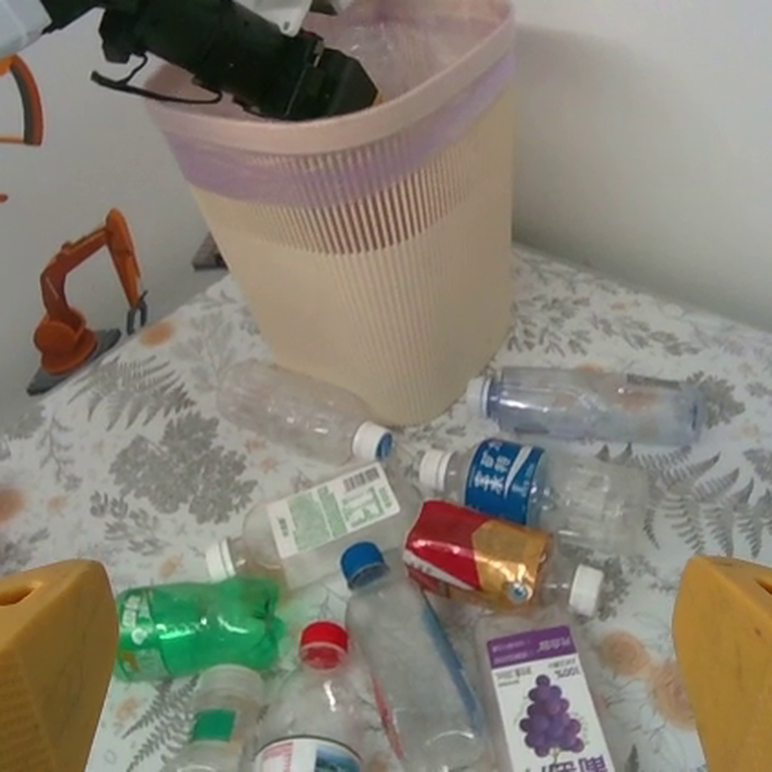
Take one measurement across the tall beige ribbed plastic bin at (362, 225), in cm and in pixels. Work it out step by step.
Real size ≈ 24.7 cm
Opposite edges: (240, 283), (511, 148)
Size in the image = √((511 - 240)² + (283 - 148)²) = 303 px
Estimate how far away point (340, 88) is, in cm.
50.6
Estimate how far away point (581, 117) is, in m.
0.72
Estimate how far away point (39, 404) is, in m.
0.75
